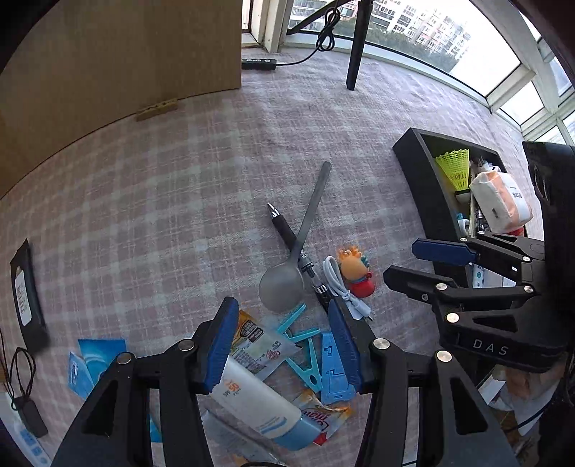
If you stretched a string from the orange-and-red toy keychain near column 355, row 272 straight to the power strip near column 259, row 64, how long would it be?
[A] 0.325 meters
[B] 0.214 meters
A
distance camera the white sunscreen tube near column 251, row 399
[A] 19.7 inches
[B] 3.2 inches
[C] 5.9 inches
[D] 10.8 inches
C
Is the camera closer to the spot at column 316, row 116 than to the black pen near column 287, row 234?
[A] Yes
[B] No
B
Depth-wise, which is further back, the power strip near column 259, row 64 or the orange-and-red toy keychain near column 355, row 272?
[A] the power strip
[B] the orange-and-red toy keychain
A
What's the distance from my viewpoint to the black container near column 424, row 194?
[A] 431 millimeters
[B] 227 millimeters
B
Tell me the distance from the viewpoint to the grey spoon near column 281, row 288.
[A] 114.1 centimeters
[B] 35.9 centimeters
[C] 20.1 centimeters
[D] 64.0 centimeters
C
